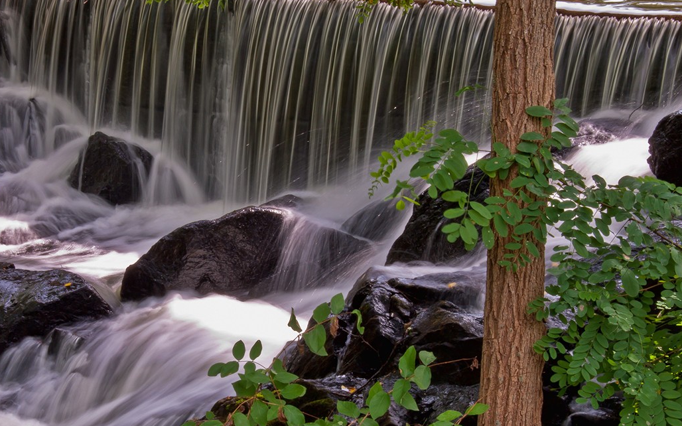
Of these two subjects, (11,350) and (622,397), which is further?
(11,350)

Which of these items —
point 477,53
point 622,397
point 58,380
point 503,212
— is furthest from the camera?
point 477,53

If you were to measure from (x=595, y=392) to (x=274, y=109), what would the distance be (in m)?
7.82

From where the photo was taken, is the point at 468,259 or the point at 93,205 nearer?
the point at 468,259

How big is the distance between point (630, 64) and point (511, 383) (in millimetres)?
6157

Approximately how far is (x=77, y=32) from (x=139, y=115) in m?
1.50

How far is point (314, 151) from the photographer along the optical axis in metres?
10.1

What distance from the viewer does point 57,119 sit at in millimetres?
11922

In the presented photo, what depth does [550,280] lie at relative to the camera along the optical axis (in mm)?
5165

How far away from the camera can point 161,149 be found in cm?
1116

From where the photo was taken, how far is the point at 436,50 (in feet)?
30.4

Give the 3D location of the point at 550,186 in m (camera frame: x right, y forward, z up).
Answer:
(0.60, 2.68, 0.08)

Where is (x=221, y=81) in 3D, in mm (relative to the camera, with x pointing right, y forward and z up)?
(-1392, 10690, 1520)

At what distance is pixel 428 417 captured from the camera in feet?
15.8

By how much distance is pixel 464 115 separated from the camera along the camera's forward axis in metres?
9.03

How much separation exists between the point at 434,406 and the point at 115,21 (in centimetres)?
816

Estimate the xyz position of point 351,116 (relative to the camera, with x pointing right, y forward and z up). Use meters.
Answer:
(0.11, 9.87, 1.03)

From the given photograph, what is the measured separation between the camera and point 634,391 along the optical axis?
2.75 metres

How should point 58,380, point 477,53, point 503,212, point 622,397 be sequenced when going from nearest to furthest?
point 503,212, point 622,397, point 58,380, point 477,53

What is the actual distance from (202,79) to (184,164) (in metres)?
1.02

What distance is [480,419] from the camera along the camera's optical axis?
281 centimetres

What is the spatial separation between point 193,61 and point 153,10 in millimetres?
937

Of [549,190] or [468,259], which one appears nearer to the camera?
[549,190]
